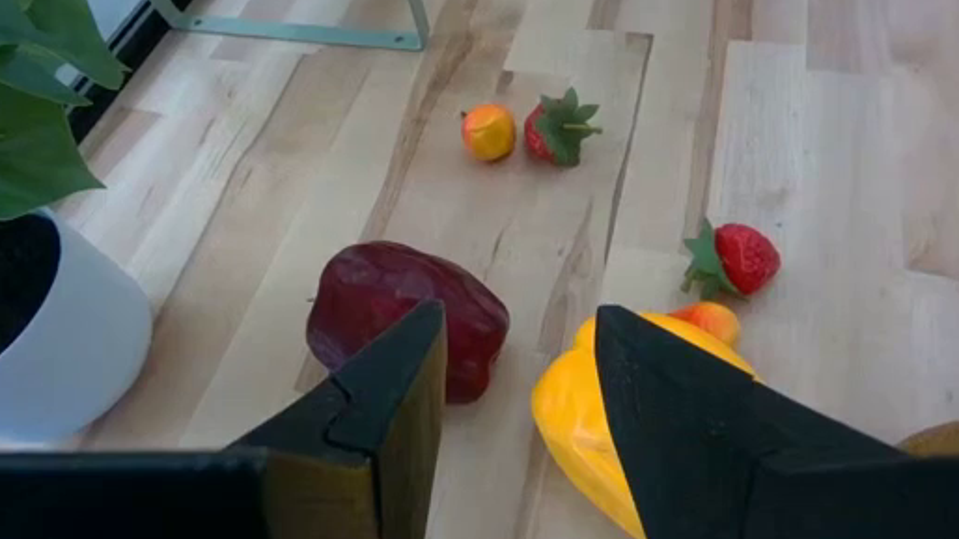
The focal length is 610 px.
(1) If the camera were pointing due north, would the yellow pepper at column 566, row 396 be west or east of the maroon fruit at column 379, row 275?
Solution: east
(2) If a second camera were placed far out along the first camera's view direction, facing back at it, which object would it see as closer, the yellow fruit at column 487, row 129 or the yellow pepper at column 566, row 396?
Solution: the yellow fruit
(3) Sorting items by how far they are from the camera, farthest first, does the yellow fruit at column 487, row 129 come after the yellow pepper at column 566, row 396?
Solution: no
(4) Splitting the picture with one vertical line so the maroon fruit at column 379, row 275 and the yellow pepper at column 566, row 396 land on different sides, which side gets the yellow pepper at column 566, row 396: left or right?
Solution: right
